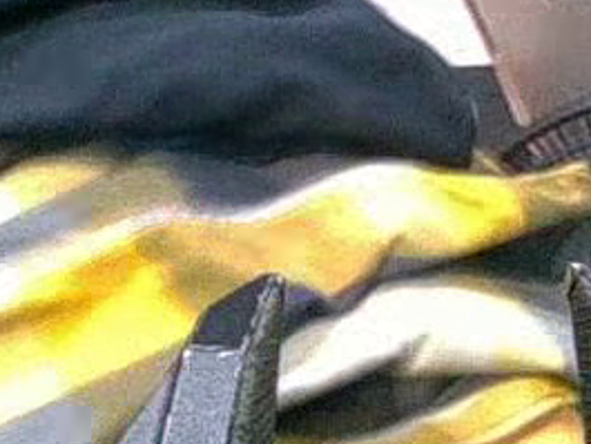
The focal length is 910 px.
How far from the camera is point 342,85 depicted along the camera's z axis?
0.284 metres

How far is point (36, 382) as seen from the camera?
197 mm

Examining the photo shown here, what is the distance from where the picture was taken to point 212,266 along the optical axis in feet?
0.748

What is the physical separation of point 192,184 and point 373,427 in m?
0.079

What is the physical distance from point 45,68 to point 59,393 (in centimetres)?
10.5

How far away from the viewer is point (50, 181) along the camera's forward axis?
241 mm

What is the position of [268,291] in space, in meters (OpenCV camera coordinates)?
(-0.003, 0.008, 0.106)

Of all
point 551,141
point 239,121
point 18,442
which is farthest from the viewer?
point 551,141

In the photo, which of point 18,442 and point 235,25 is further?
point 235,25

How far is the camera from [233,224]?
0.236 meters

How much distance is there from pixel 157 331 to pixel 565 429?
0.373 ft

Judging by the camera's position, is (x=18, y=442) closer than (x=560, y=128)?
Yes

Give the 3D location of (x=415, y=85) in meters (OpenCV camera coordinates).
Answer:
(0.041, -0.046, 0.308)

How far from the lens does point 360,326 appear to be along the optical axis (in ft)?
0.764

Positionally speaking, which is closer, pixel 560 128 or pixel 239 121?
pixel 239 121

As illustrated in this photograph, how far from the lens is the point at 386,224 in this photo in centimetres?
25.4

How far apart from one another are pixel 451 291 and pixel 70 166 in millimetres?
109

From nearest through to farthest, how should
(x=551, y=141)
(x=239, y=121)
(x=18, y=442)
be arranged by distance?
(x=18, y=442) → (x=239, y=121) → (x=551, y=141)

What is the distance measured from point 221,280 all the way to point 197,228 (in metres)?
0.015

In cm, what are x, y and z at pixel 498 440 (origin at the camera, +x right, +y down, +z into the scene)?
(5.3, 5.7, 23.9)

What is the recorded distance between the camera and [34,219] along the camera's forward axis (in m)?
0.228

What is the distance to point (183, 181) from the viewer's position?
0.814 ft
